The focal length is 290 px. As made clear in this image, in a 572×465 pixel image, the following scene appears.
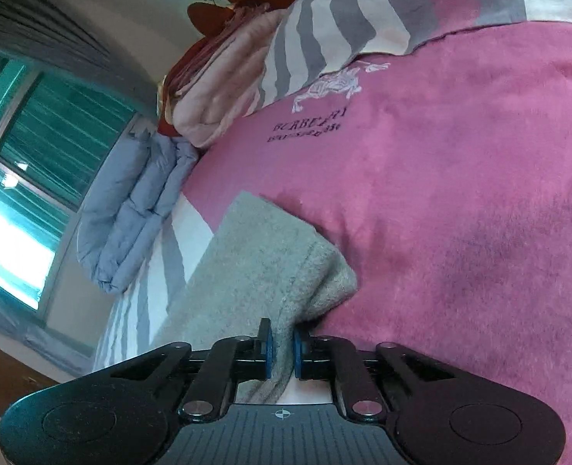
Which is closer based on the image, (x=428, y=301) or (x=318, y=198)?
(x=428, y=301)

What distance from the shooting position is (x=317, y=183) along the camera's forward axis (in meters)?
0.21

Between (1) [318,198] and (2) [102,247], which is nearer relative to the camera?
(1) [318,198]

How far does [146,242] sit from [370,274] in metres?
0.77

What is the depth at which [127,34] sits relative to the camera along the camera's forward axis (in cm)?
123.6

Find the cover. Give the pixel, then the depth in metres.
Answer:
(457, 220), 0.106 metres

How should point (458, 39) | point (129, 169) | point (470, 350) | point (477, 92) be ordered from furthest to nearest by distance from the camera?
point (129, 169) > point (458, 39) > point (477, 92) > point (470, 350)

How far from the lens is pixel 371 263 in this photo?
0.13 m

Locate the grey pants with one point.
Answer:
(268, 266)

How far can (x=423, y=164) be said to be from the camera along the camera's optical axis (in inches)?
5.45

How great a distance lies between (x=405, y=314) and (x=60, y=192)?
191.5 cm

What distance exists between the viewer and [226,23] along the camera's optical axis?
2.293 feet

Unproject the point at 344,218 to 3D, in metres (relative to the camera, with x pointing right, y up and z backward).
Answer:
(0.034, 0.008, -0.166)

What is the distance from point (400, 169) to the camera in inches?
5.95

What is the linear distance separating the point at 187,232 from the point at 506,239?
1.415 ft

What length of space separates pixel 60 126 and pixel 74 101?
0.17m

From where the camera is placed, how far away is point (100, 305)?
1468mm

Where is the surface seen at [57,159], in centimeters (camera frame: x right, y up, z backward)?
(-138.8, 47.4, -129.6)

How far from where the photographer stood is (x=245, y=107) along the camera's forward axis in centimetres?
66.7
